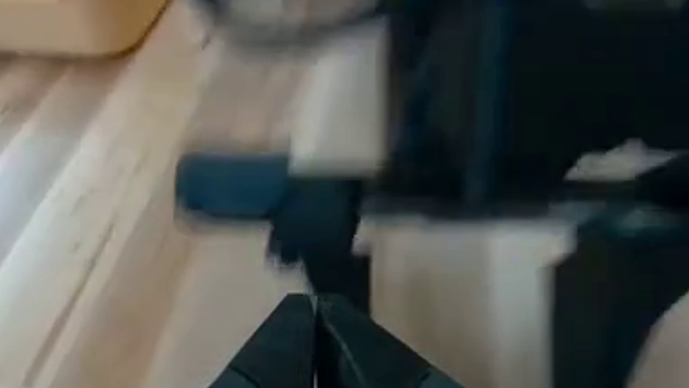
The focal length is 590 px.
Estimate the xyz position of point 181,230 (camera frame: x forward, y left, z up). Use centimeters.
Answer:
(27.3, 7.8, -1.7)

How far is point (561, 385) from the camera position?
0.191 metres

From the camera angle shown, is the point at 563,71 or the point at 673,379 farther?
the point at 673,379

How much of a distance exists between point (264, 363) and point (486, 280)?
7.69 inches

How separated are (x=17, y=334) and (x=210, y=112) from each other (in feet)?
0.545

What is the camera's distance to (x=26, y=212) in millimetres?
278

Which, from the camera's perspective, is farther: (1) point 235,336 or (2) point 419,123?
(1) point 235,336

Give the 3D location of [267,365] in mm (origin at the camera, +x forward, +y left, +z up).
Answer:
(74, 10, -22)

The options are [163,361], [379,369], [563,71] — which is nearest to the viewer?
[379,369]

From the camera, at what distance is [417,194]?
173 mm

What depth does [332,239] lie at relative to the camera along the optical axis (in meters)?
0.162

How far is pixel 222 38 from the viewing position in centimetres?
40.0

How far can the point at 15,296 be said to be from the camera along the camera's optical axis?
0.792 feet

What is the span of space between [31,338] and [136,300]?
0.046 m

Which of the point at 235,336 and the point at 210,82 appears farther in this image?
the point at 210,82

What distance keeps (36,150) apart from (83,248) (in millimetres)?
88

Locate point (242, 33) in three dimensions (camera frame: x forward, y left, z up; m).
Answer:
(0.405, 0.071, 0.111)

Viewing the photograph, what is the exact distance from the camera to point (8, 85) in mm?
359

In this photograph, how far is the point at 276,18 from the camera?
41.9 centimetres

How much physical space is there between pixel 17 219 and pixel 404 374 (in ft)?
0.868

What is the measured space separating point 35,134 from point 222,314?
0.177 metres

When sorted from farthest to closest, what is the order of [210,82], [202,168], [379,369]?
1. [210,82]
2. [202,168]
3. [379,369]

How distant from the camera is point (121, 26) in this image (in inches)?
14.50
